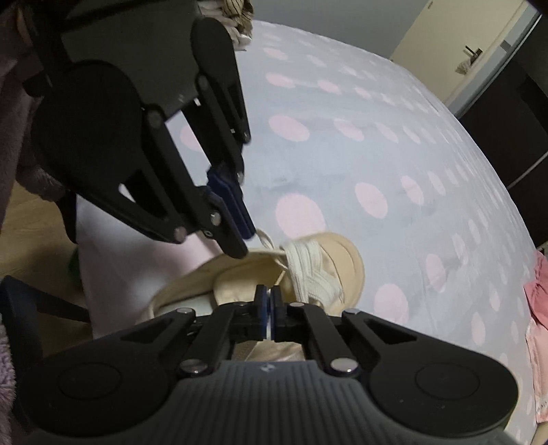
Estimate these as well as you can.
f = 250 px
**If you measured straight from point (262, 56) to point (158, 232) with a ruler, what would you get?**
0.650 m

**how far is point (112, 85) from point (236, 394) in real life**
0.102 m

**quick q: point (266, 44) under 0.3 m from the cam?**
No

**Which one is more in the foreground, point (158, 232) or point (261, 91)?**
Point (158, 232)

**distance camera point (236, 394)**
0.045 m

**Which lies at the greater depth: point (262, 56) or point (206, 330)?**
Point (262, 56)

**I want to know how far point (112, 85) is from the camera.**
0.068 m

